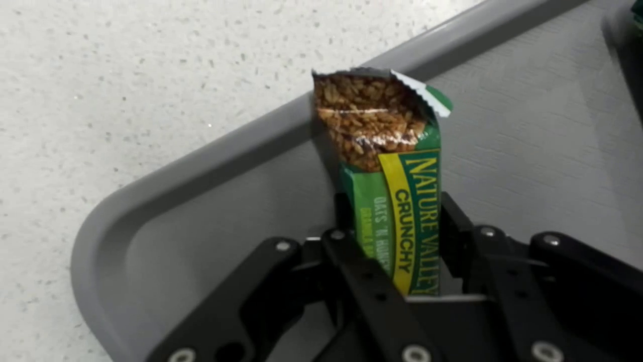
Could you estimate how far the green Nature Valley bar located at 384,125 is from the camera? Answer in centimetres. Its depth is about 14 cm.
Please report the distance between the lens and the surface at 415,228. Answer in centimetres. 15 cm.
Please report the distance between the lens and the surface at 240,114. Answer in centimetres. Estimated at 18 cm.
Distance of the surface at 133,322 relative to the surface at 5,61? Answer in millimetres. About 147 mm apart.
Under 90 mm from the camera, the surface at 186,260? No.
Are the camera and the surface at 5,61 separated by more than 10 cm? Yes.
